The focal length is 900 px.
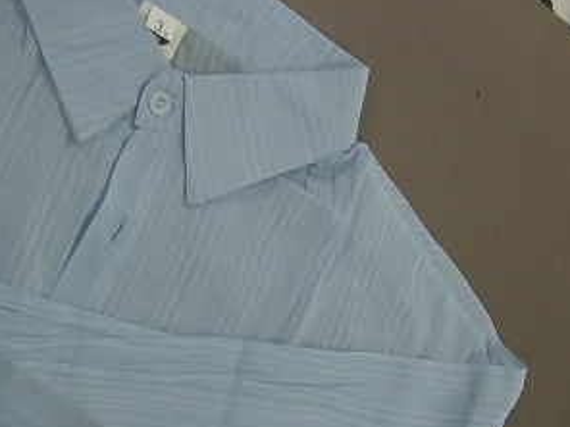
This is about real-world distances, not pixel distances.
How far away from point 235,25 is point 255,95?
0.036 meters

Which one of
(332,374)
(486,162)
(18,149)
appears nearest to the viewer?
(18,149)

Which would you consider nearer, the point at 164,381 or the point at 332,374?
the point at 164,381

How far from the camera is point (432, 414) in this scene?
20.39 inches

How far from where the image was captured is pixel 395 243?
513 mm

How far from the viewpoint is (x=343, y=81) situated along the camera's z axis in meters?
0.485

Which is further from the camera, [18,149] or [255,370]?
[255,370]

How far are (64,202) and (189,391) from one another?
112 millimetres

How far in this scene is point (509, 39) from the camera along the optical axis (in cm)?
56.8

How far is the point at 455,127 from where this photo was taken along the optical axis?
0.543 meters

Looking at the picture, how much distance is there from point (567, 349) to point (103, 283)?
1.044ft

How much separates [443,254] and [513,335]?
75 mm

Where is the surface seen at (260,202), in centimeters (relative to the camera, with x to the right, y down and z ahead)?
(-1.3, -0.5, 46.9)

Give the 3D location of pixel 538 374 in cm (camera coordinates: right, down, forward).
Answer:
(16.0, 10.2, 56.9)

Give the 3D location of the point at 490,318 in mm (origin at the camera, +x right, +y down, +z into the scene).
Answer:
(124, 64, 550)

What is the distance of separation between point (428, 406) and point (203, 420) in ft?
0.477

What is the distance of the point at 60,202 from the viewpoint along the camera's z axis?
1.353 feet

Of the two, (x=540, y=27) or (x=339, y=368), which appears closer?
(x=339, y=368)

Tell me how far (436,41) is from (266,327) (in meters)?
0.199

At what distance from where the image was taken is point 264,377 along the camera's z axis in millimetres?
462

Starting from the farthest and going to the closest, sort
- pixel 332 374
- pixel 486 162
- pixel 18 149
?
pixel 486 162 > pixel 332 374 > pixel 18 149

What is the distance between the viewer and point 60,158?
41.4 cm

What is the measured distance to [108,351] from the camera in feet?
1.373
